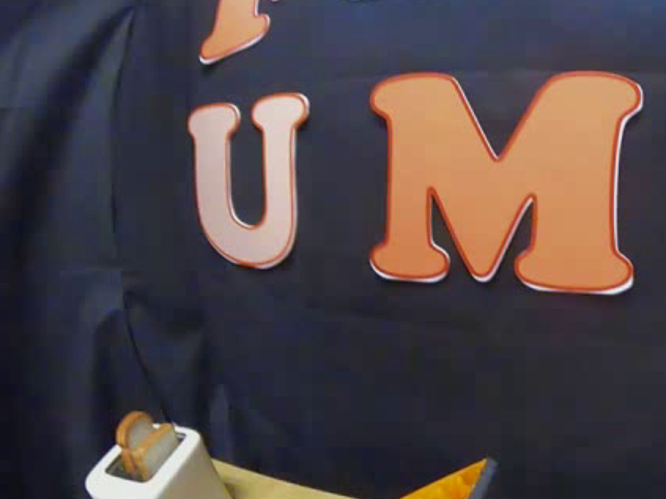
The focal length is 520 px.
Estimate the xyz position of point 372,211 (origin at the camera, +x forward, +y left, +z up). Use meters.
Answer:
(0.736, -0.056, 0.060)

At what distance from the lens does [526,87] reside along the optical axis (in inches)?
23.10

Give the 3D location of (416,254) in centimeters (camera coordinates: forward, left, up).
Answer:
(70.7, -11.6, -0.7)

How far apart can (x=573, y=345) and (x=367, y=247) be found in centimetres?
32.9

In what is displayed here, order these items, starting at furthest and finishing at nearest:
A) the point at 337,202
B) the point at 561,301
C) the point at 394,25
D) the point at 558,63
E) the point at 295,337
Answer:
1. the point at 295,337
2. the point at 337,202
3. the point at 394,25
4. the point at 561,301
5. the point at 558,63

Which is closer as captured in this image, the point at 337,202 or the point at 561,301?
the point at 561,301

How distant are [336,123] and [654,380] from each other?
2.000 feet

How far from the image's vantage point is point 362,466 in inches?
33.86

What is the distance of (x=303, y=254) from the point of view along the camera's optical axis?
2.696 feet

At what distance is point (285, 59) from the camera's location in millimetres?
789

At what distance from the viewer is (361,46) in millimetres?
709

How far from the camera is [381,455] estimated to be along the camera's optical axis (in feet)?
2.716

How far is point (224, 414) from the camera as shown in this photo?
1094 mm

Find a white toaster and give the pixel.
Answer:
[159,498]

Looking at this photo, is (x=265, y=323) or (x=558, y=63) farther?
(x=265, y=323)

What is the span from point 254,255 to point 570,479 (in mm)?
648

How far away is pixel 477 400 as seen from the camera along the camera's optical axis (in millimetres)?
704

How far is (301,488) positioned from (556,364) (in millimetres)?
503
